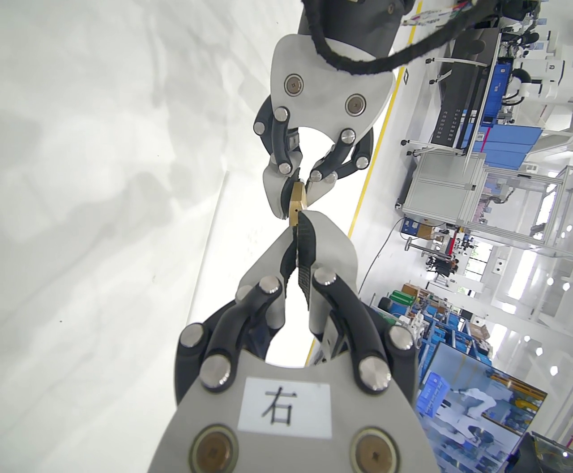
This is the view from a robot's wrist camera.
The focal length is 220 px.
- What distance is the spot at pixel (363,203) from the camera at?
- 2262mm.
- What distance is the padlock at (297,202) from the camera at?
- 145mm.
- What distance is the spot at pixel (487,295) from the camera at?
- 4754mm.
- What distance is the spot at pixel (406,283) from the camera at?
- 5432mm.
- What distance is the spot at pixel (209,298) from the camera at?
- 306mm.
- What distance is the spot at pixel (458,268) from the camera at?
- 5413mm.
